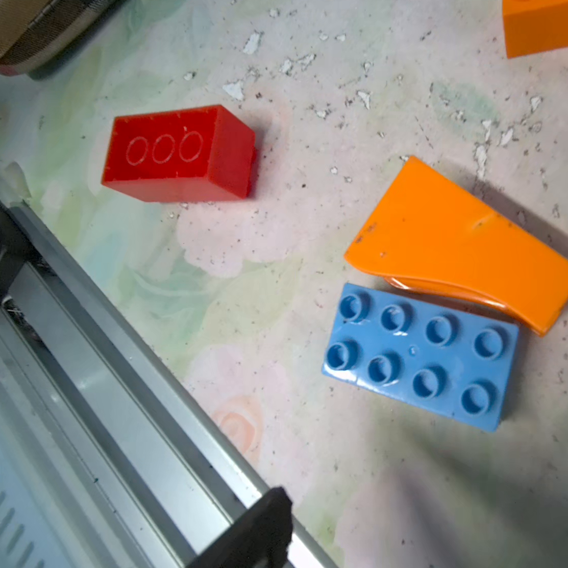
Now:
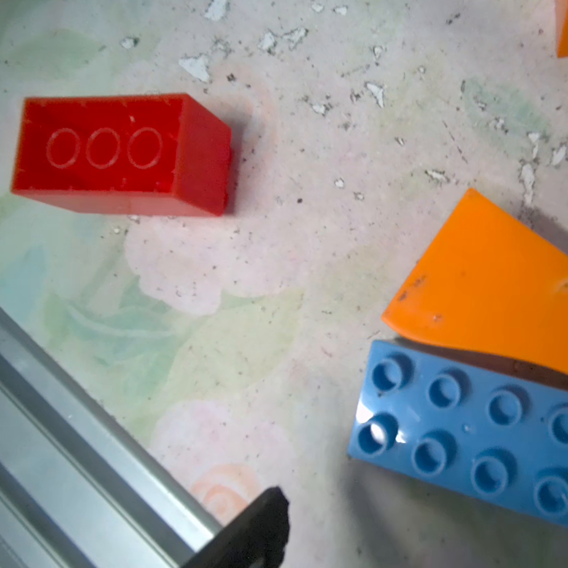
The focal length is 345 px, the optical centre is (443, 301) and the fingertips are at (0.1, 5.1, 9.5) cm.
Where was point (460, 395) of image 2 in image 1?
[404, 321]
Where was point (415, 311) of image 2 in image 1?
[367, 250]
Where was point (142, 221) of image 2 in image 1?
[189, 207]
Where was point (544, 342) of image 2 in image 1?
[462, 269]
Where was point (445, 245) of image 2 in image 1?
[391, 198]
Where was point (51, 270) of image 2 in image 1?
[125, 247]
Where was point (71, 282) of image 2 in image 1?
[138, 256]
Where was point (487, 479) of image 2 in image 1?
[423, 388]
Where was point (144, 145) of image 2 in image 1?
[190, 145]
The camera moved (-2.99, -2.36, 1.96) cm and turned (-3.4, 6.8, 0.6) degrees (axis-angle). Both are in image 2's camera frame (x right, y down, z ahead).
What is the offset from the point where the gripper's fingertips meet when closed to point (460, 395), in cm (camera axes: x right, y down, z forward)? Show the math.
Same point in image 1: (404, 321)
Lens distortion: small
Without the rotation = (404, 321) rotated by (3.4, -6.8, -0.6) degrees = (362, 301)
Parallax in x = 362 − 460 = -98 px
Pixels from centre = 362 − 443 = -81 px
Depth = (focal length × move right − pixels from centre × move ahead) / parallax = (345 × (-2.99) − (-81) × 1.96) / (-98) = (-1031.55 − (-158.76)) / (-98) = -872.79 / (-98) = 8.9 cm
Right of the camera ≈ 0.4 cm
Down from the camera ≈ 2.2 cm
Offset = (right, down, depth) − fingertips = (0.4, 2.2, 8.9) − (0.1, 5.1, 9.5) = (0.3, -2.9, -0.6) cm
Between the fingers? no
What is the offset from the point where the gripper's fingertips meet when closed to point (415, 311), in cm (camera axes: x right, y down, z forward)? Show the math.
Same point in image 1: (367, 250)
Lens distortion: small
Without the rotation = (367, 250) rotated by (3.4, -6.8, -0.6) degrees = (321, 228)
Parallax in x = 321 − 415 = -94 px
Pixels from centre = 321 − 443 = -122 px
Depth = (focal length × move right − pixels from centre × move ahead) / parallax = (345 × (-2.99) − (-122) × 1.96) / (-94) = (-1031.55 − (-239.12)) / (-94) = -792.43 / (-94) = 8.4 cm
Right of the camera = (x − centre x) × depth / focal length = (415 − 443) × 8.4 / 345 = -0.7 cm
Down from the camera = (y − centre y) × depth / focal length = (311 − 301) × 8.4 / 345 = 0.2 cm
Offset = (right, down, depth) − fingertips = (-0.7, 0.2, 8.4) − (0.1, 5.1, 9.5) = (-0.8, -4.9, -1.1) cm
Between the fingers? no
